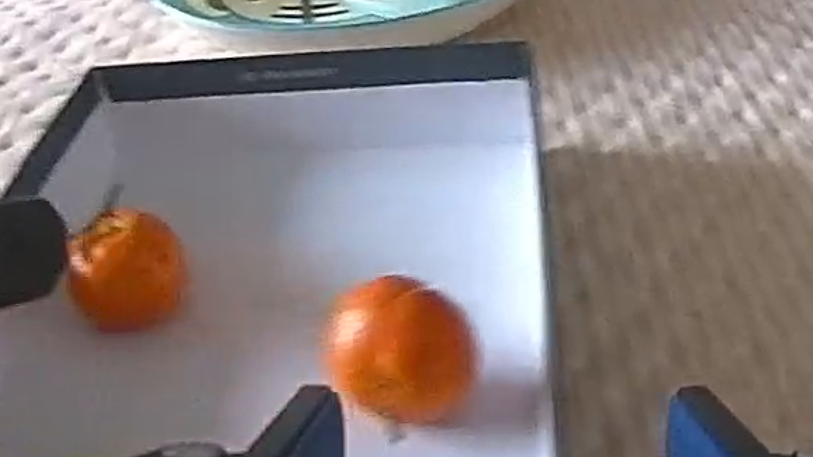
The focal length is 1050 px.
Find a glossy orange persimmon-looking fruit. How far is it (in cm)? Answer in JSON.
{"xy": [398, 346], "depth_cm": 26.3}
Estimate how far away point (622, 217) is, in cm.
36.8
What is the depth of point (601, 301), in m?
0.330
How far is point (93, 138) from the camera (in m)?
0.380
